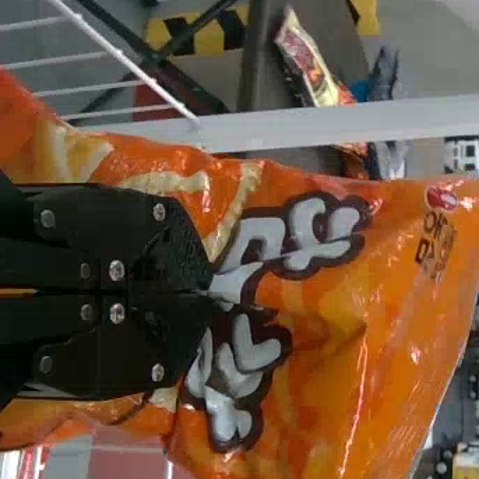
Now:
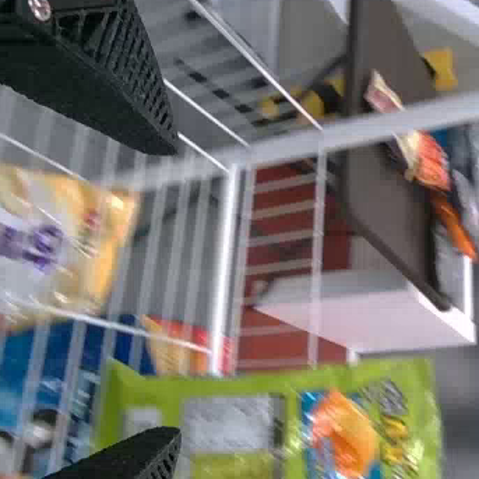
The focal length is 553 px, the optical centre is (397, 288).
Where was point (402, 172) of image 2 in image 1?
hidden
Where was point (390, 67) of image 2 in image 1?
[306, 3]
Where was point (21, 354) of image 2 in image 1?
out of view
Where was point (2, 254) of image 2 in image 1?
out of view
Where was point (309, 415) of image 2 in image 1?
out of view
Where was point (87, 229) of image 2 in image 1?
out of view
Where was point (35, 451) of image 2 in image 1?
out of view
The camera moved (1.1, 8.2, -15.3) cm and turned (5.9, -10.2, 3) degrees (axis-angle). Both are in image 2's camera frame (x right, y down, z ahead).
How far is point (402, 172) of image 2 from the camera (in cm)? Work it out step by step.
In image 1: hidden, so can't triangulate
Estimated depth ≈ 139.1 cm
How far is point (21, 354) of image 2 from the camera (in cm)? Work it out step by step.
In image 1: out of view, so can't triangulate
Estimated depth ≈ 43.4 cm
